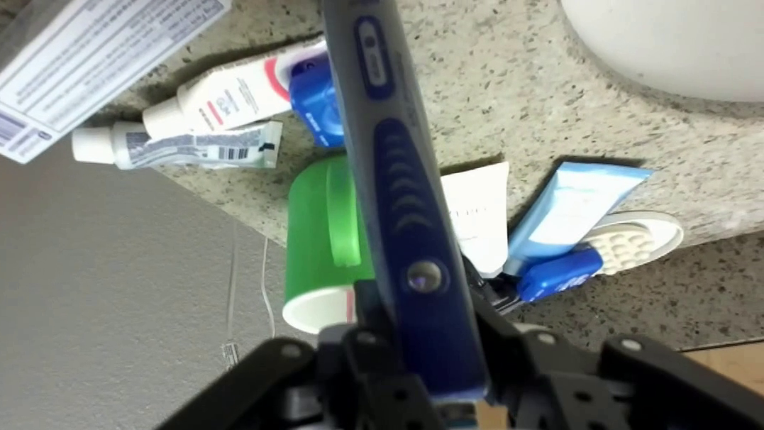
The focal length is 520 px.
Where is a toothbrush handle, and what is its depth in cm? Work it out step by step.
Location: (424, 294)
Edges: (361, 208), (440, 189)
Size in pixels = √((440 − 361)² + (208 − 189)²) = 81 px
Physical size ≈ 2.3 cm
Distance from the camera = focal length × physical size ÷ size in pixels = 520 × 2.3 ÷ 81 = 14.8 cm
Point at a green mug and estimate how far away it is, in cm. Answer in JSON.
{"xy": [330, 262], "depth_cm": 24.2}
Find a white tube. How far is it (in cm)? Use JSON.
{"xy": [235, 96], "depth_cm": 22.6}
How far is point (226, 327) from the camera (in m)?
0.70
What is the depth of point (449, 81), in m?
0.23
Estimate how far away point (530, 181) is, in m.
0.31
